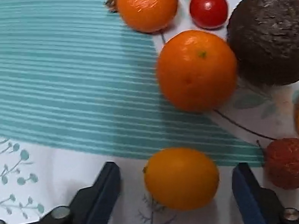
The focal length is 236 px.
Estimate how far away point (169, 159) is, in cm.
10.6
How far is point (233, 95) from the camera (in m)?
0.15
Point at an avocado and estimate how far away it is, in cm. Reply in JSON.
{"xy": [276, 37], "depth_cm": 10.8}
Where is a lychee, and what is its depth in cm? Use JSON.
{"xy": [287, 162], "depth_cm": 11.3}
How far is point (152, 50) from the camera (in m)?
0.15
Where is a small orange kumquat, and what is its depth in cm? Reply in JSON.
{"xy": [181, 178], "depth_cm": 10.1}
